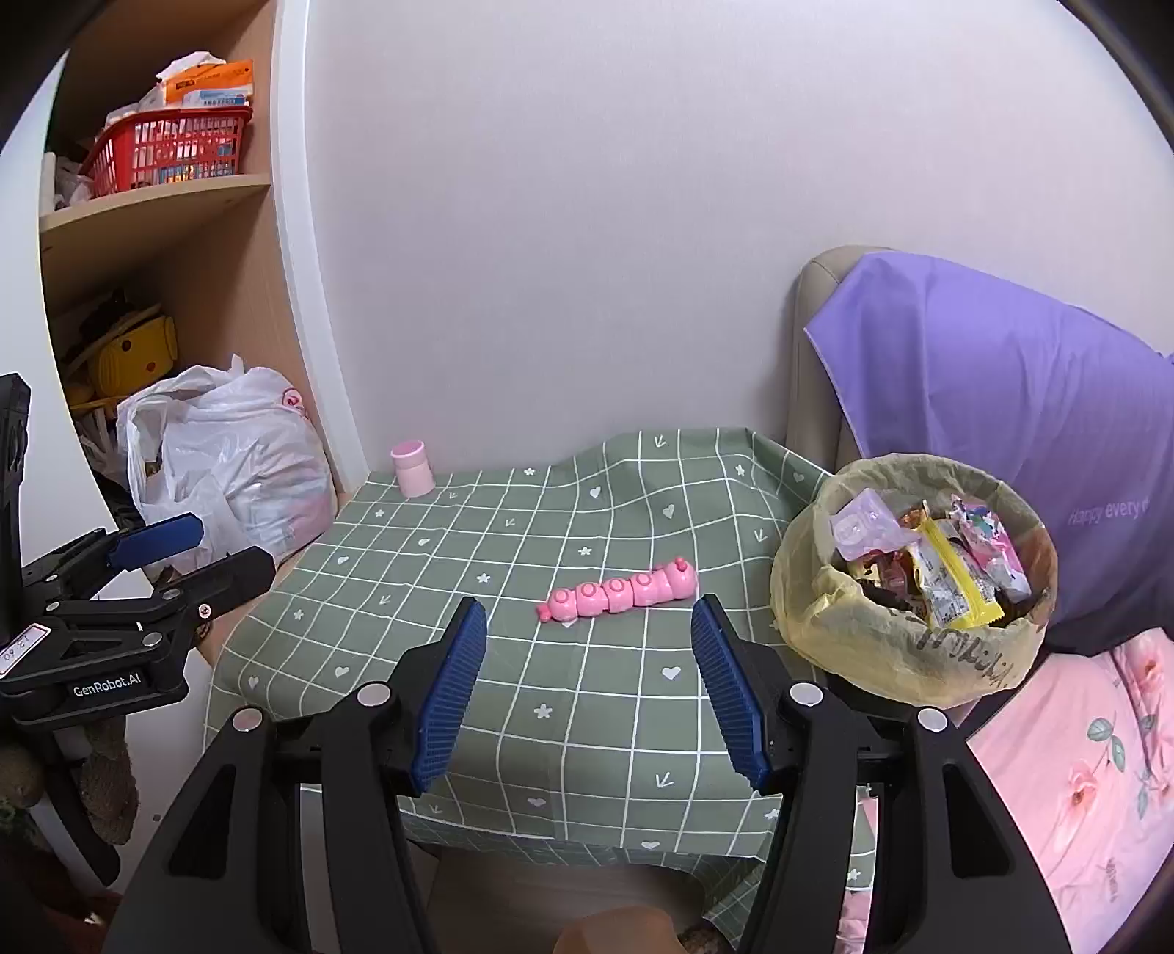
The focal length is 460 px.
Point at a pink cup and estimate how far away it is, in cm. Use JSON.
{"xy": [412, 469], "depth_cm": 59.9}
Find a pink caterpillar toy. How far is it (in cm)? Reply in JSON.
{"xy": [621, 591], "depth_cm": 40.4}
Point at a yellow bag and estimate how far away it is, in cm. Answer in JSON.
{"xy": [910, 646], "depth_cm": 22.2}
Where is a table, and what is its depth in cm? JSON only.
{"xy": [588, 705], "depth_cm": 32.7}
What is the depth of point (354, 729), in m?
0.063
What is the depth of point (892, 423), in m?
0.393
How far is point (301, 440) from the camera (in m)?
0.494
